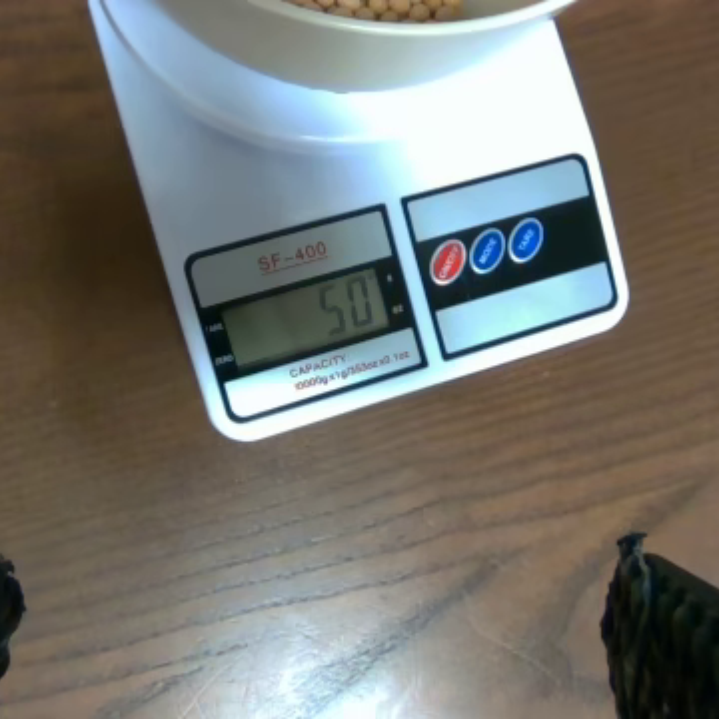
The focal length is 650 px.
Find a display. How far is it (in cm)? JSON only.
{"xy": [300, 320], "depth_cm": 20.7}
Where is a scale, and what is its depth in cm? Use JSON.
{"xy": [384, 222], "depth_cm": 21.0}
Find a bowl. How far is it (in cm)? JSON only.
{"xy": [322, 50], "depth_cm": 14.1}
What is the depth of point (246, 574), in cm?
21.6
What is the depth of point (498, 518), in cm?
22.8
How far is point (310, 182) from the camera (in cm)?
20.7
